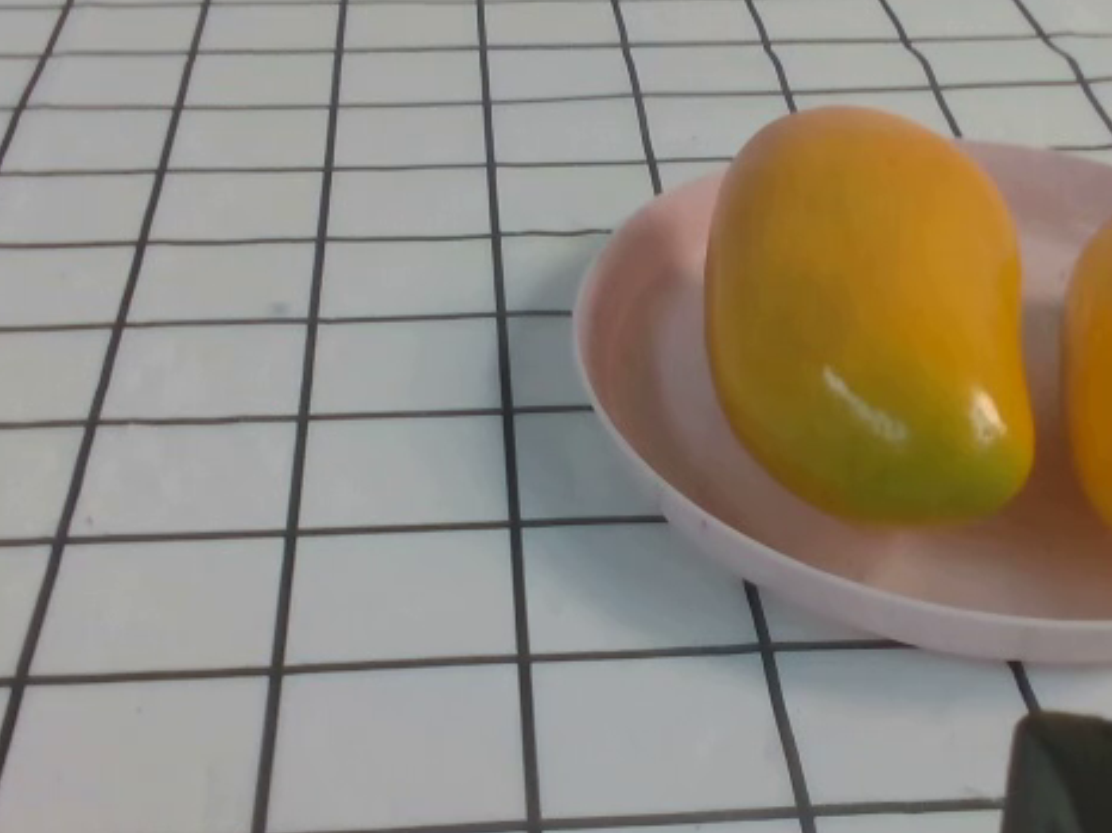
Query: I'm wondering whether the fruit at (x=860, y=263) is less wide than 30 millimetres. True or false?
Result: False
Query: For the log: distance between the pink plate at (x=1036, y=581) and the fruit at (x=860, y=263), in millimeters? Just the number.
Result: 76
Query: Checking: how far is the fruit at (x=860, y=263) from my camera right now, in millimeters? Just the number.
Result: 288
